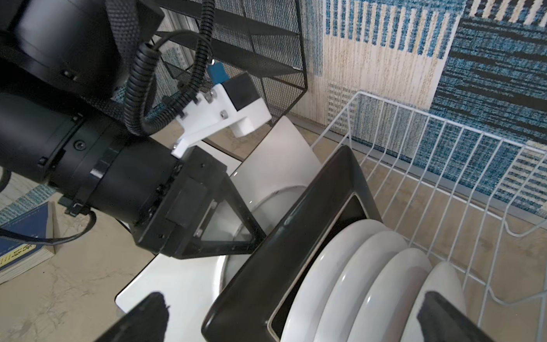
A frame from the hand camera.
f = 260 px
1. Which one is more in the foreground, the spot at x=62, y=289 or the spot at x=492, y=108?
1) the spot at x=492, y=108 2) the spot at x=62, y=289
1) the spot at x=492, y=108
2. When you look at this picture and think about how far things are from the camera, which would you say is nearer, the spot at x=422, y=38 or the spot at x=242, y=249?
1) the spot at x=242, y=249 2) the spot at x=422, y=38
1) the spot at x=242, y=249
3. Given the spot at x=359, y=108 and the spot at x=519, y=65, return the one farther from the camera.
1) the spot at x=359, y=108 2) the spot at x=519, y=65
1) the spot at x=359, y=108
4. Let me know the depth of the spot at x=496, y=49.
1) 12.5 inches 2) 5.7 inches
1) 12.5 inches
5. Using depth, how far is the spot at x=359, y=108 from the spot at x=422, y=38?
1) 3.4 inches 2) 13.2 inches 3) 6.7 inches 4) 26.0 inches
3) 6.7 inches
